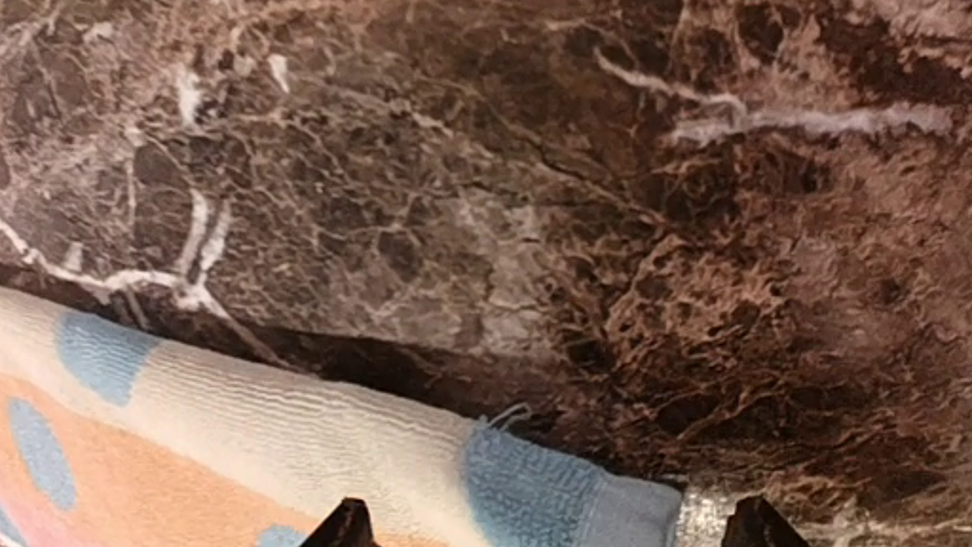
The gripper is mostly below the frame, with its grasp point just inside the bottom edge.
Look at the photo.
(1) Is the towel @ x=152, y=470 less than 2 inches from the gripper's fingertips? Answer yes or no.
Solution: No.
